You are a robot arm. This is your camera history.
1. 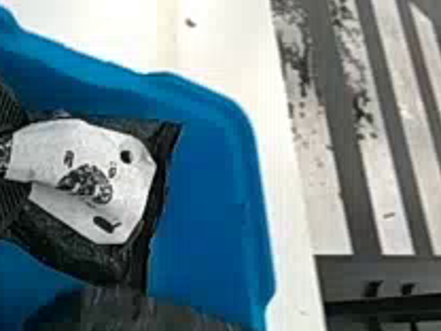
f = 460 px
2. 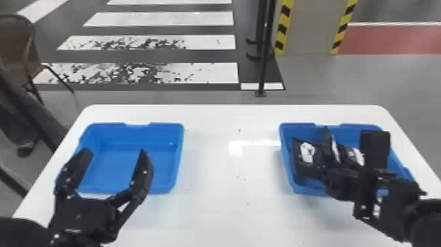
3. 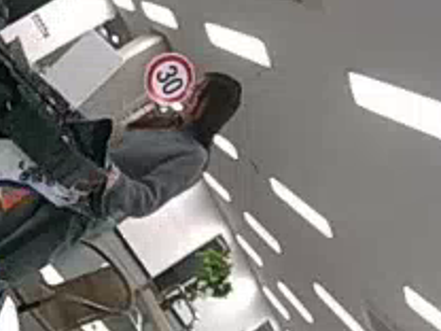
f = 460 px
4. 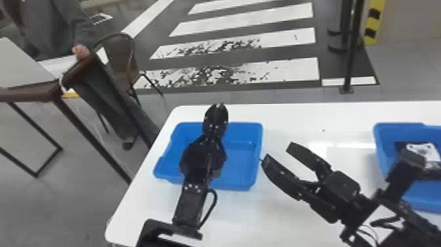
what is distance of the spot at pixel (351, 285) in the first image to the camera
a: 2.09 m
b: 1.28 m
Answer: a
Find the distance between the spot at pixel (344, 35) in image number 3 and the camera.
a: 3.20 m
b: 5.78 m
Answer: a
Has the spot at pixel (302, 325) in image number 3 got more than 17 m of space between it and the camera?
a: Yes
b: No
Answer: b
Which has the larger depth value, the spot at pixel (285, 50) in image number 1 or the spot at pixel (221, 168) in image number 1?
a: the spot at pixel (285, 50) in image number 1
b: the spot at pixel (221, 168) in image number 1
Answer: a
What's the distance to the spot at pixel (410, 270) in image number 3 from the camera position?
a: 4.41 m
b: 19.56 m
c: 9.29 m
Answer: a
